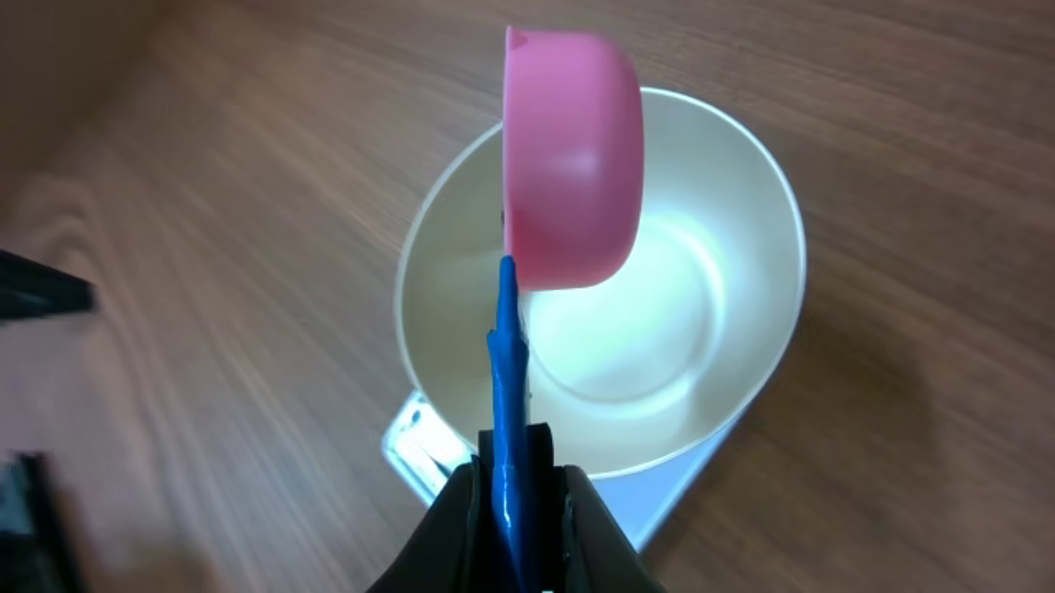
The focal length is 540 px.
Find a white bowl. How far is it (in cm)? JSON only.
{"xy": [656, 345], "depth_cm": 25.3}
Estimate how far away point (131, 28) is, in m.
0.69
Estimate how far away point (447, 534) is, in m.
0.07
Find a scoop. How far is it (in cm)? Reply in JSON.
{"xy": [572, 134], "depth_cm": 12.4}
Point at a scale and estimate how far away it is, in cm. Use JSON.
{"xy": [422, 447], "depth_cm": 31.2}
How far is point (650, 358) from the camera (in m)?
0.25
